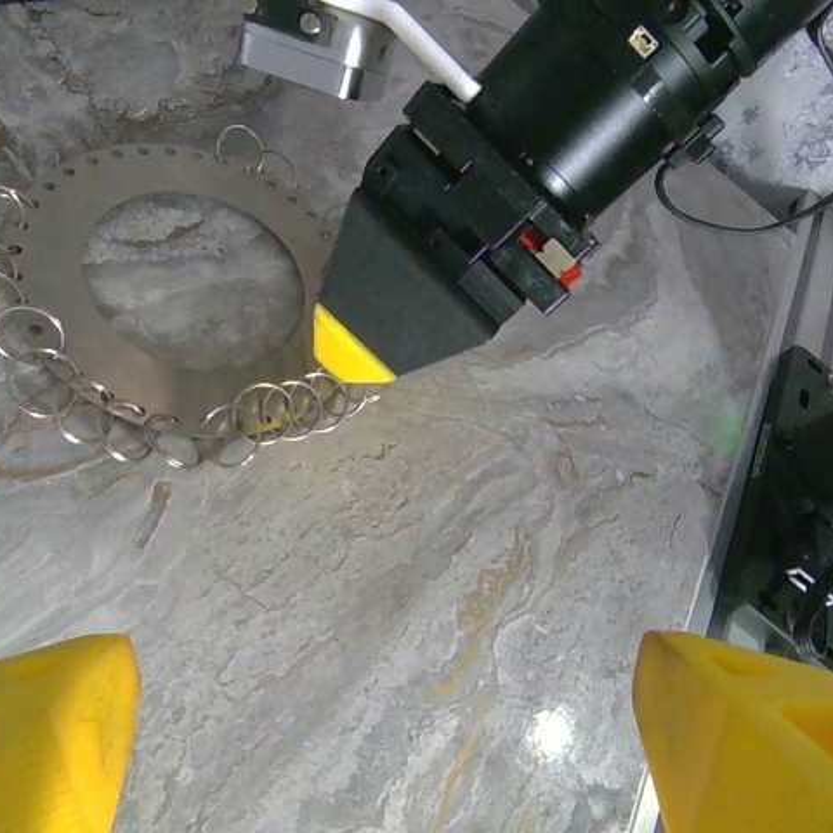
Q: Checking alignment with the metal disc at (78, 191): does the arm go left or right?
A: left
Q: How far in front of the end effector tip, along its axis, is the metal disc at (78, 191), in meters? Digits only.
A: 0.211
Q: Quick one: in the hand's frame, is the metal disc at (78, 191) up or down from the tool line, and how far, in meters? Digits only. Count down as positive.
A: -0.037
